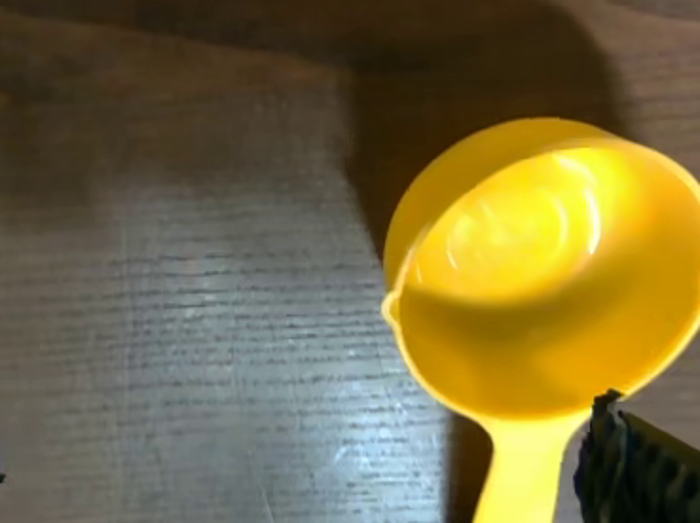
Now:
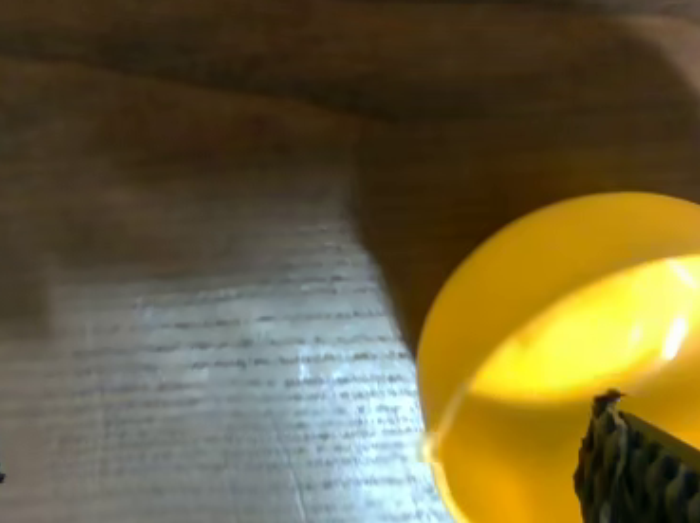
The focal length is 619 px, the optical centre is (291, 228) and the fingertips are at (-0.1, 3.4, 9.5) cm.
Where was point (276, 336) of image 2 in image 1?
[273, 249]
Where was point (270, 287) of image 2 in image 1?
[268, 207]
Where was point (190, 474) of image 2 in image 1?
[202, 369]
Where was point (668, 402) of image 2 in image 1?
[590, 294]
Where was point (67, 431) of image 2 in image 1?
[102, 329]
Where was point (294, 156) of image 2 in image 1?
[289, 98]
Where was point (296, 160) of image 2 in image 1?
[290, 102]
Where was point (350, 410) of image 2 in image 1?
[332, 312]
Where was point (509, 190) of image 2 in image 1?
[457, 128]
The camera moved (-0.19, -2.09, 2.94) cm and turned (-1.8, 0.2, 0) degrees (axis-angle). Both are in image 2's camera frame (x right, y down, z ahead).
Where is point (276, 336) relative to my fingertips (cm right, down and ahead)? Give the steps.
Match in image 1: (273, 249)
Lens distortion: small
With the camera's turn undone = (273, 249) rotated by (1.8, -0.2, 0) degrees = (271, 230)
Shift in y = 230 − 336 = -106 px
Pixels from centre = 230 − 228 = 2 px
Depth = (focal length × move down − pixels from centre × move ahead) / shift = (619 × (-2.09) − 2 × 2.94) / (-106) = (-1293.71 − 5.88) / (-106) = -1299.59 / (-106) = 12.3 cm
Right of the camera = (x − centre x) × depth / focal length = (276 − 291) × 12.3 / 619 = -0.3 cm
Down from the camera = (y − centre y) × depth / focal length = (336 − 228) × 12.3 / 619 = 2.1 cm
From the fingertips = (right, down, depth) − fingertips = (-0.3, 2.1, 12.3) − (-0.1, 3.4, 9.5) = (-0.2, -1.3, 2.8) cm
Is that point where the fingertips would close? no
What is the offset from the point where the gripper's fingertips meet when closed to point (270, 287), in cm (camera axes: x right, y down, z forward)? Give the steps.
Match in image 1: (268, 207)
Lens distortion: small
With the camera's turn undone = (268, 207) rotated by (1.8, -0.2, 0) degrees = (266, 187)
Shift in y = 187 − 287 = -100 px
Pixels from centre = 187 − 228 = -41 px
Depth = (focal length × move down − pixels from centre × move ahead) / shift = (619 × (-2.09) − (-41) × 2.94) / (-100) = (-1293.71 − (-120.54)) / (-100) = -1173.17 / (-100) = 11.7 cm
Right of the camera = (x − centre x) × depth / focal length = (270 − 291) × 11.7 / 619 = -0.4 cm
Down from the camera = (y − centre y) × depth / focal length = (287 − 228) × 11.7 / 619 = 1.1 cm
From the fingertips = (right, down, depth) − fingertips = (-0.4, 1.1, 11.7) − (-0.1, 3.4, 9.5) = (-0.3, -2.3, 2.2) cm
Is that point where the fingertips would close? no
